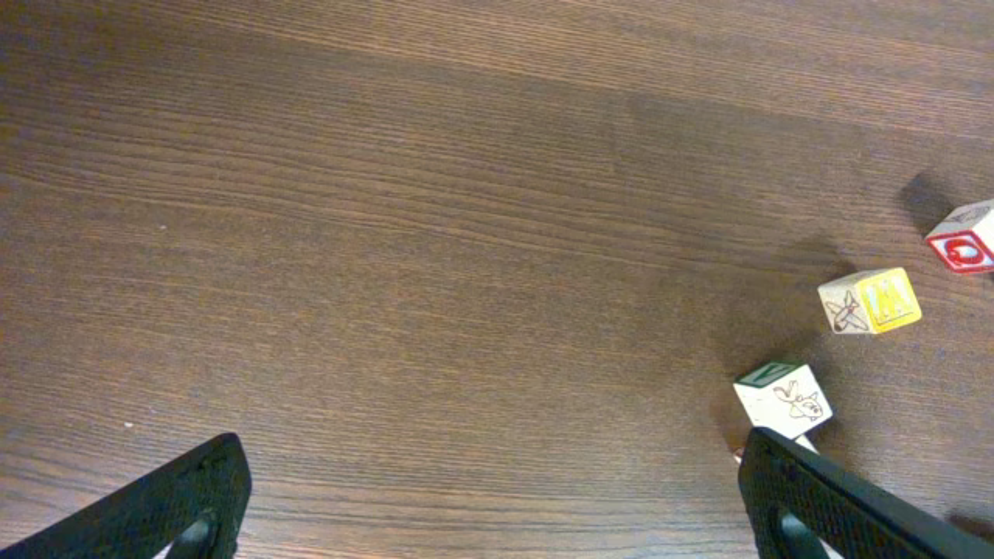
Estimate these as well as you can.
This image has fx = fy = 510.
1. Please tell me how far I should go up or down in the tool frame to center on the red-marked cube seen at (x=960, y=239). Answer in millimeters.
34mm down
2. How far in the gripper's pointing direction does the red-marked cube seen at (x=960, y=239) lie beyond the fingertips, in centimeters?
20cm
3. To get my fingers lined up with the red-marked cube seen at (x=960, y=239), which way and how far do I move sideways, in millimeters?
268mm to the right
